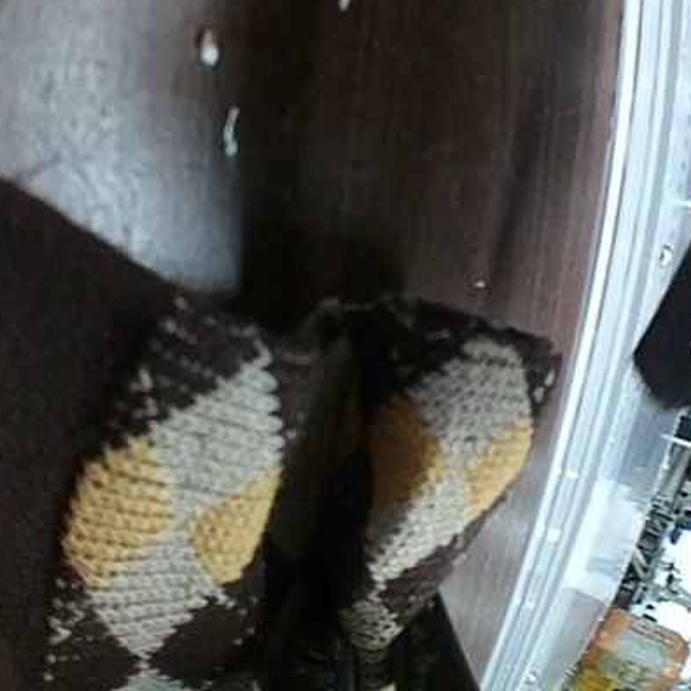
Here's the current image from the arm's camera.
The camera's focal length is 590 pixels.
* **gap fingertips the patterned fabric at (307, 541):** 2.5 cm
